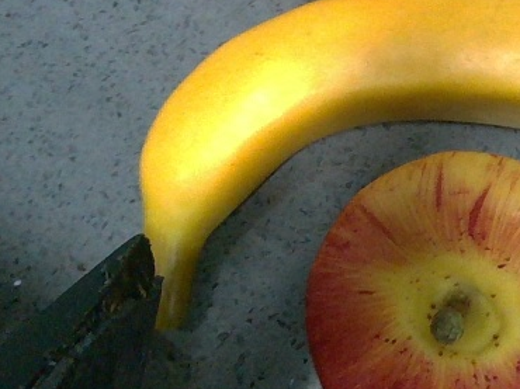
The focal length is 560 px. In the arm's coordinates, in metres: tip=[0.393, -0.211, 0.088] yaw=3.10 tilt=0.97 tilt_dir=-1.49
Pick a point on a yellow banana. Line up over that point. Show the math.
Yellow banana: pixel (439, 80)
Where the gripper would land: (378, 254)
Error right in the picture ≈ 0.016 m
Error up in the picture ≈ 0.050 m
Picture right, in the arm's axes = (cos(yaw), sin(yaw)) = (cos(3.10), sin(3.10)) = (-0.999, 0.042)
Picture up, in the arm's axes = (-sin(yaw), cos(yaw)) = (-0.042, -0.999)
Move = error right × picture right + error up × picture up = 0.016 × (-0.999, 0.042) + 0.050 × (-0.042, -0.999) = (-0.018, -0.049) m
New position = tip + move = (0.393, -0.211) + (-0.018, -0.049) = (0.375, -0.260) m
Distance to move = √((-0.018)² + (-0.049)²) = 0.052 m
Already lined up (within 0.02 m)? 0.052 ≥ 0.02, so no
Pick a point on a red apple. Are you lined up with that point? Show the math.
Red apple: pixel (475, 304)
Where the gripper would land: (378, 254)
Error right in the picture ≈ 0.017 m
Error up in the picture ≈ -0.010 m
Picture right, in the arm's axes = (cos(yaw), sin(yaw)) = (cos(3.10), sin(3.10)) = (-0.999, 0.042)
Picture up, in the arm's axes = (-sin(yaw), cos(yaw)) = (-0.042, -0.999)
Move = error right × picture right + error up × picture up = 0.017 × (-0.999, 0.042) + (-0.010) × (-0.042, -0.999) = (-0.017, 0.011) m
New position = tip + move = (0.393, -0.211) + (-0.017, 0.011) = (0.376, -0.200) m
Distance to move = √((-0.017)² + 0.011²) = 0.02025 m
Lined up (within 0.02 m)? 0.02025 ≥ 0.02, so no
